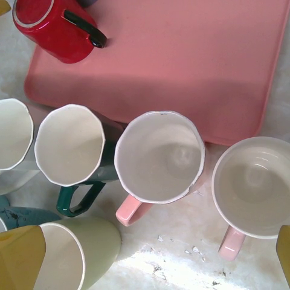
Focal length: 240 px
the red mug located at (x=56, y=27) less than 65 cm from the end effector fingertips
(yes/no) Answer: yes
